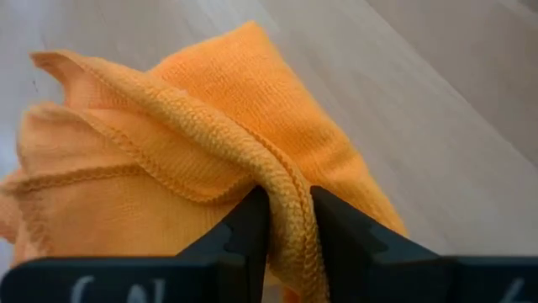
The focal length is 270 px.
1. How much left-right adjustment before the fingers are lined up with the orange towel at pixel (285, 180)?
0.5 cm to the left.
